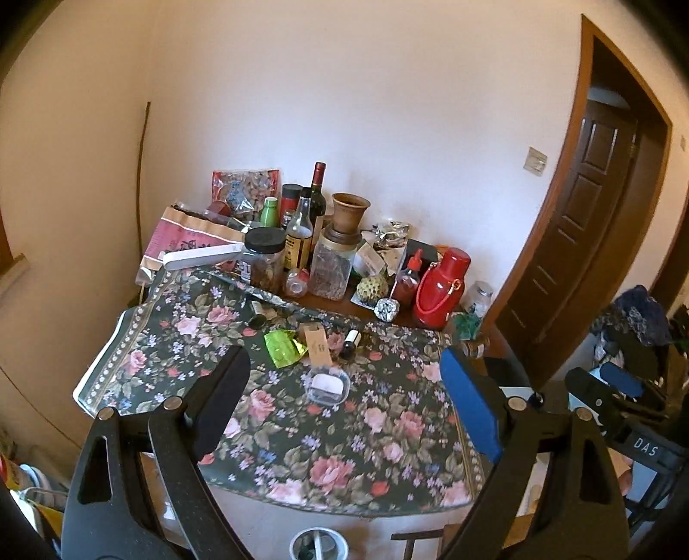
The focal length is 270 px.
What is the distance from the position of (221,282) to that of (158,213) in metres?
0.64

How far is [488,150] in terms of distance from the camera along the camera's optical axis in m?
0.68

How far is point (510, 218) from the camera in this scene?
2.612 ft

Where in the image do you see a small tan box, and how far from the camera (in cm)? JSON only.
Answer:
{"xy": [317, 345], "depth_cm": 47.7}

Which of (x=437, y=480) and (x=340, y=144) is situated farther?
(x=340, y=144)

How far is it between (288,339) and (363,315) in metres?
0.21

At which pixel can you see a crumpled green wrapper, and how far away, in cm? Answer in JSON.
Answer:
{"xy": [284, 347], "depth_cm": 46.9}

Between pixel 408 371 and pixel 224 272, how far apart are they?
17.48 inches

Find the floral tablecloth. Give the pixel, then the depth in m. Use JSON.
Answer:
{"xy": [327, 452], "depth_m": 0.334}

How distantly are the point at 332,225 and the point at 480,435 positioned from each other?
548mm

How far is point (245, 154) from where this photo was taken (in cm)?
75.3

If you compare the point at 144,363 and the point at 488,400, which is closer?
the point at 488,400

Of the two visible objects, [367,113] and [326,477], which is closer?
[326,477]

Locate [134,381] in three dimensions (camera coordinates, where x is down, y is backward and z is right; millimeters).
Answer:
(184, -328, -371)

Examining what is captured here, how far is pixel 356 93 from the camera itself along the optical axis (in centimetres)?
63.7

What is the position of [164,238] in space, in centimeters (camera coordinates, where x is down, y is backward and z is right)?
(-10.0, -55.3, -45.6)

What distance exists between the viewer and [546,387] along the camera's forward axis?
1.31 meters

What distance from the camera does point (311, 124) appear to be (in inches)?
27.44

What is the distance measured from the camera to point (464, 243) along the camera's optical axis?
2.866ft

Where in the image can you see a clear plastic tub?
(328, 387)

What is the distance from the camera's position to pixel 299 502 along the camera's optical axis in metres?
0.26
